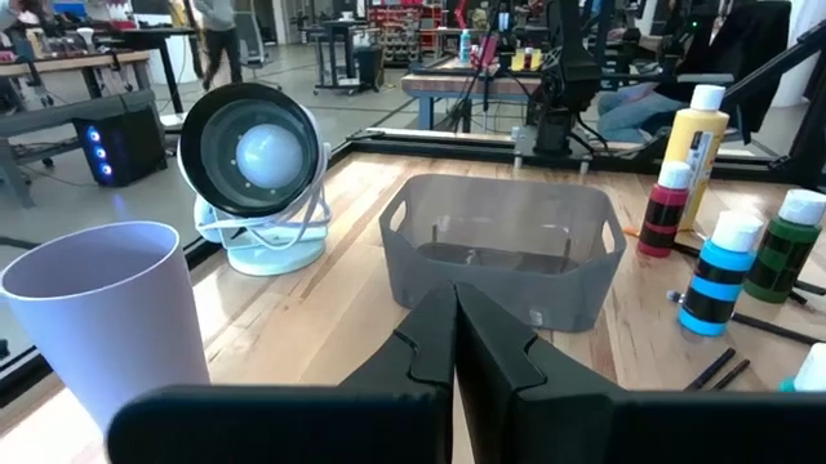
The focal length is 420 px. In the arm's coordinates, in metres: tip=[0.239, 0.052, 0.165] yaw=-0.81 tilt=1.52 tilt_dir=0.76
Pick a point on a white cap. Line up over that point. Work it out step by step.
White cap: pixel (738, 226)
Where the gripper would land: below the picture
Gap right in the picture ≈ 0.225 m
Gap up in the picture ≈ 0.187 m
Picture right, in the arm's axes = (cos(yaw), sin(yaw)) = (cos(-0.81), sin(-0.81)) = (0.689, -0.724)
Picture up, in the arm's axes = (-sin(yaw), cos(yaw)) = (0.724, 0.689)
Move = gap right * picture right + gap up * picture up = 0.225 * (0.689, -0.724) + 0.187 * (0.724, 0.689) = (0.290, -0.034) m
Goal = tip + move = (0.239, 0.052) + (0.290, -0.034) = (0.529, 0.018) m
Length of the move = sqrt(0.290^2 + (-0.034)^2) = 0.292 m
Lined up already (within 0.02 m)? 0.292 >= 0.02, so no
